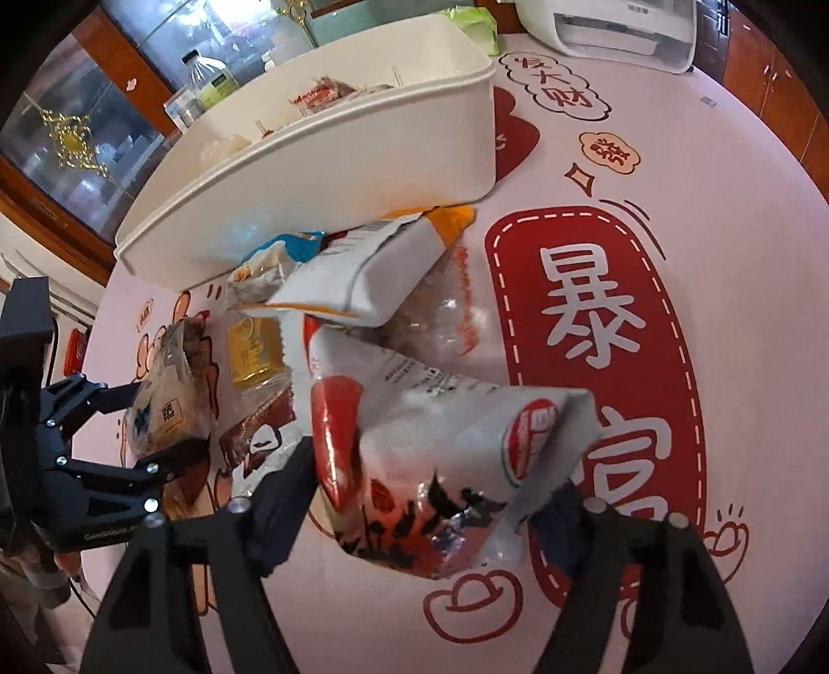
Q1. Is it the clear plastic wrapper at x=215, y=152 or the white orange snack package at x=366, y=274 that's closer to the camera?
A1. the white orange snack package

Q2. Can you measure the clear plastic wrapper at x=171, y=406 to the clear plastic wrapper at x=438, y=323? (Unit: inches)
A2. 6.4 inches

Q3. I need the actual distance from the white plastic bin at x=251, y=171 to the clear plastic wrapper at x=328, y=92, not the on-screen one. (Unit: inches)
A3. 6.7 inches

